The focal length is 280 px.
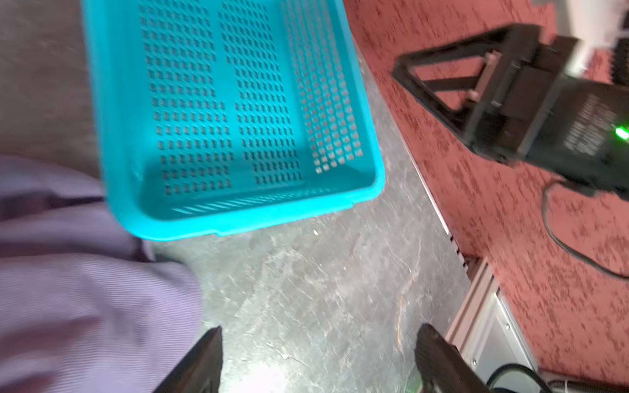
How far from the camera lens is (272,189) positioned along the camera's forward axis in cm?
35.8

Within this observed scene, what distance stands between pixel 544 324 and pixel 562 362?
8.9cm

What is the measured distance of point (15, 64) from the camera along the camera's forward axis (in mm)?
244

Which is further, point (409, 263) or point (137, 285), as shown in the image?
point (409, 263)

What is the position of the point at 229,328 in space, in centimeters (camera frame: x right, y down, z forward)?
(-8.8, 12.7, 29.9)

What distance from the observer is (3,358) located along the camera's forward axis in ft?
0.464

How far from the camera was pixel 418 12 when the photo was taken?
0.486 meters

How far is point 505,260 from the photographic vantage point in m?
0.576

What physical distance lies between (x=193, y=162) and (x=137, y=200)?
0.122 m

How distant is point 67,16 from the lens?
0.272 meters

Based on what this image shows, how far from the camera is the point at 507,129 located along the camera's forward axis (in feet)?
0.543

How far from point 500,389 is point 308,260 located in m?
0.283

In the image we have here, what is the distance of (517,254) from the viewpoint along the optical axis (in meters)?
0.554

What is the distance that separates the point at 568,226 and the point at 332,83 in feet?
1.528

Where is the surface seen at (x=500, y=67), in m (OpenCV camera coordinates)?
(0.111, -0.072, 0.161)

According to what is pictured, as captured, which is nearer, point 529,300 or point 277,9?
point 277,9

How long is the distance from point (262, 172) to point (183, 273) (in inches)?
5.54

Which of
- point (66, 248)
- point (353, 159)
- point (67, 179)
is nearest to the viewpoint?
point (66, 248)

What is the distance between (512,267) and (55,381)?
687mm

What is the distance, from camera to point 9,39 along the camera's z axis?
0.245 meters

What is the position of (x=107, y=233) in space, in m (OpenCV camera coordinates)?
(-0.175, 0.029, 0.243)

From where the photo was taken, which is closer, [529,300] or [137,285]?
[137,285]

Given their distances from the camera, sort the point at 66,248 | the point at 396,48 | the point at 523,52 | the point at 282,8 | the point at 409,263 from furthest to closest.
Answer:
the point at 396,48 > the point at 409,263 > the point at 282,8 > the point at 66,248 > the point at 523,52
